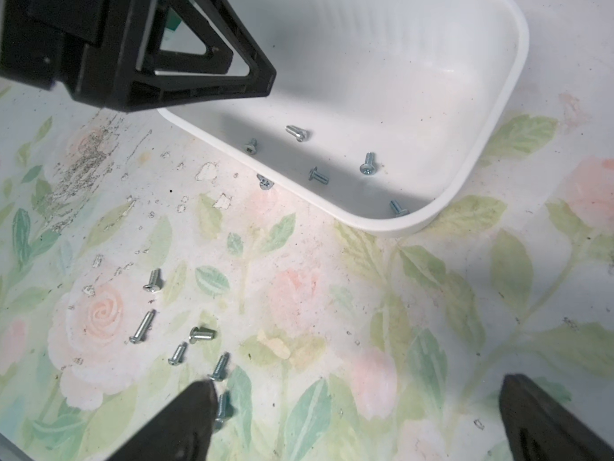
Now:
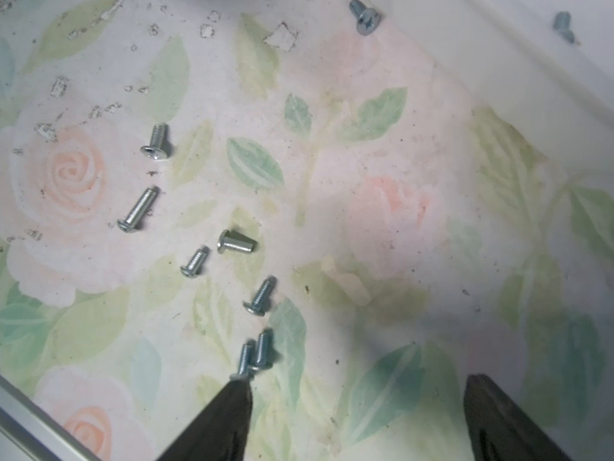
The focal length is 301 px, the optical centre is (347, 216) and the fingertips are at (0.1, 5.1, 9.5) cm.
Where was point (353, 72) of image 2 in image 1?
[264, 211]
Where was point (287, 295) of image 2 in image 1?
[237, 363]
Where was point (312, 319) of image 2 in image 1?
[254, 376]
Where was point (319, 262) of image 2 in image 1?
[255, 335]
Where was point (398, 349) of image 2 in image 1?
[312, 385]
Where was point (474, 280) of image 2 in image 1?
[352, 323]
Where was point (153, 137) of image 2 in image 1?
[151, 278]
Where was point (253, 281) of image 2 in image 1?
[215, 359]
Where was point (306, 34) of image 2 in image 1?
[236, 196]
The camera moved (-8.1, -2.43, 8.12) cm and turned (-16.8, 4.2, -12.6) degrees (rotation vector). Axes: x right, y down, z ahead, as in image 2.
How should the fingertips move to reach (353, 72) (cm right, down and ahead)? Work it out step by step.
Same point in image 1: (264, 211)
Lens distortion: small
With the camera's turn undone = (264, 211) rotated by (16.8, -4.2, 12.6) degrees = (248, 96)
Disparity in x = 248 - 353 = -105 px
Pixels from centre = 248 - 347 = -99 px
Depth = (focal length * move right - pixels from centre * move ahead) / disparity = (301 * (-8.1) - (-99) * 8.12) / (-105) = (-2438.1 - (-803.88)) / (-105) = -1634.22 / (-105) = 15.6 cm
Right of the camera: about 0.3 cm
Down from the camera: about -6.9 cm
Offset = (right, down, depth) - fingertips = (0.3, -6.9, 15.6) - (0.1, 5.1, 9.5) = (0.2, -12.0, 6.1) cm
Would closing now pinch that exact spot? no
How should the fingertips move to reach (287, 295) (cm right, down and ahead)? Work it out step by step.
Same point in image 1: (237, 363)
Lens distortion: small
With the camera's turn undone = (237, 363) rotated by (16.8, -4.2, 12.6) degrees = (202, 241)
Disparity in x = 202 - 287 = -85 px
Pixels from centre = 202 - 347 = -145 px
Depth = (focal length * move right - pixels from centre * move ahead) / disparity = (301 * (-8.1) - (-145) * 8.12) / (-85) = (-2438.1 - (-1177.4)) / (-85) = -1260.7 / (-85) = 14.8 cm
Right of the camera: about -2.9 cm
Down from the camera: about 3.6 cm
Offset = (right, down, depth) - fingertips = (-2.9, 3.6, 14.8) - (0.1, 5.1, 9.5) = (-3.0, -1.5, 5.3) cm
Would closing now pinch that exact spot? no
